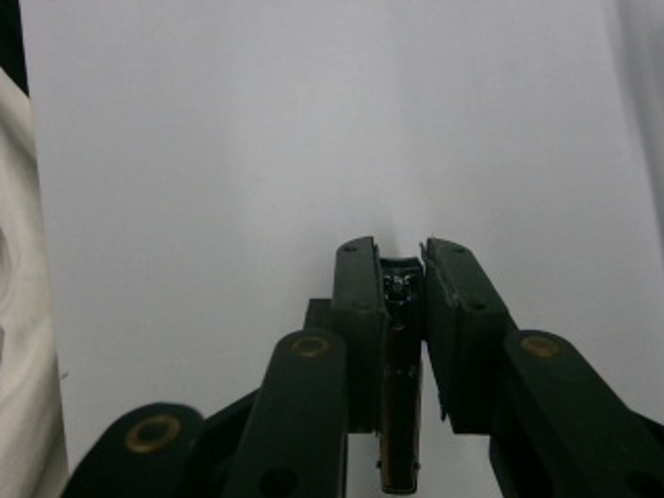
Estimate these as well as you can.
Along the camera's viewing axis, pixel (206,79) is 0.13 m out.
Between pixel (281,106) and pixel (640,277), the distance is 0.11 m.
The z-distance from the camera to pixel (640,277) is 0.12 m.
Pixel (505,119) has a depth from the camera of 0.12 m.
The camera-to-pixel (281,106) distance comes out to 0.13 m.
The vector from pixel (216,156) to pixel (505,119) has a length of 0.08 m.
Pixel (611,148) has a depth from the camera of 0.12 m.
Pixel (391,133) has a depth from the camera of 0.13 m.
